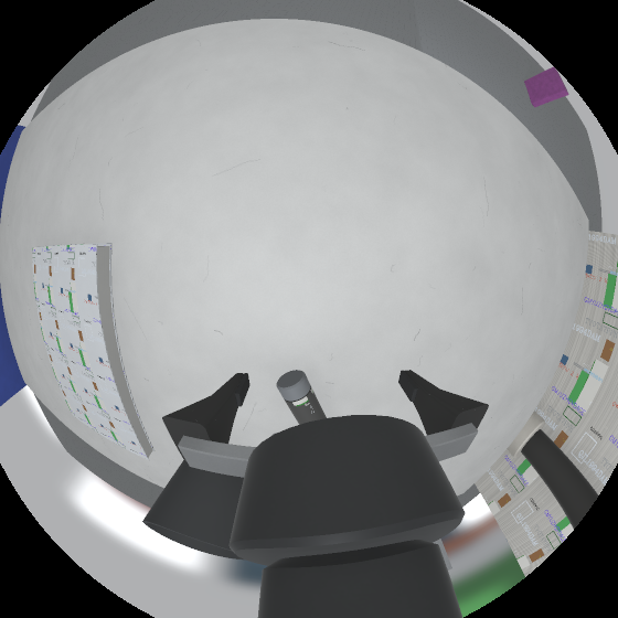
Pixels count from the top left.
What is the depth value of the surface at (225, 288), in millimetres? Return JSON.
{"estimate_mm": 113}
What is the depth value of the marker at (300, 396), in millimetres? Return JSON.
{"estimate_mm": 113}
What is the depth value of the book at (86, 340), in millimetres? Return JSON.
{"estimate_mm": 103}
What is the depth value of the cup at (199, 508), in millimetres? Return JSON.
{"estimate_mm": 81}
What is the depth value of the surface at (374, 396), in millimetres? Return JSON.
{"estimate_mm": 137}
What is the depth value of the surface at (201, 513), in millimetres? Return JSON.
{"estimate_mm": 78}
